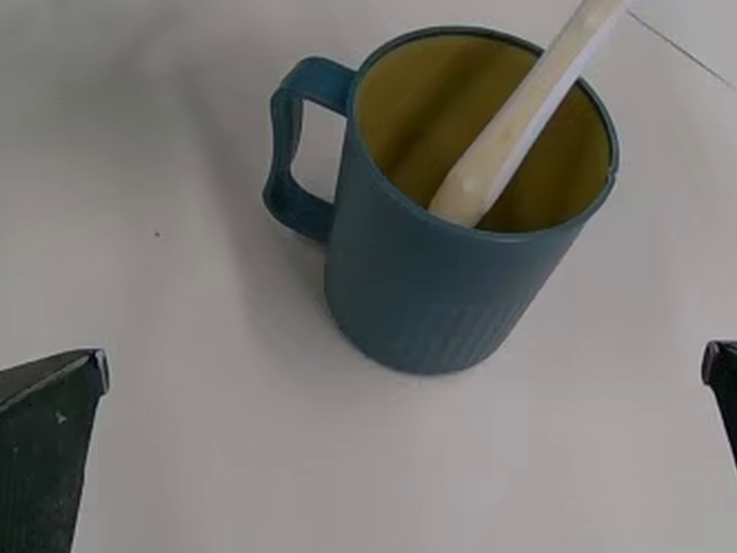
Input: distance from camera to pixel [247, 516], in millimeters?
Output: 286
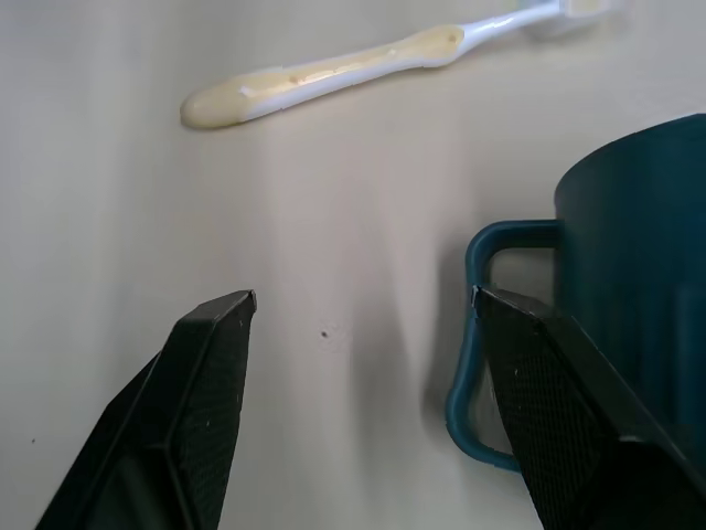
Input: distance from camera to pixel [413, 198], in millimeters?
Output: 170
